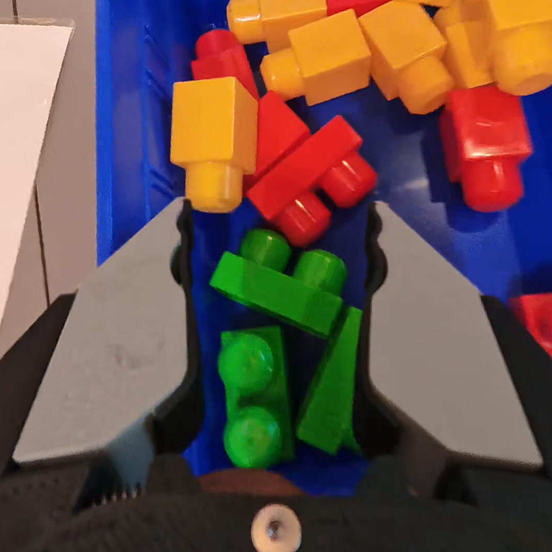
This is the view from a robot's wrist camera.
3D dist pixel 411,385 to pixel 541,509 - 2.3 centimetres.
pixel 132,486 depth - 7.1 centimetres.
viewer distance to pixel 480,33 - 18.8 centimetres.
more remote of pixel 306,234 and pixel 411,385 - Pixel 306,234.
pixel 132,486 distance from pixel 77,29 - 31.4 centimetres.
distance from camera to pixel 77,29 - 27.8 centimetres.
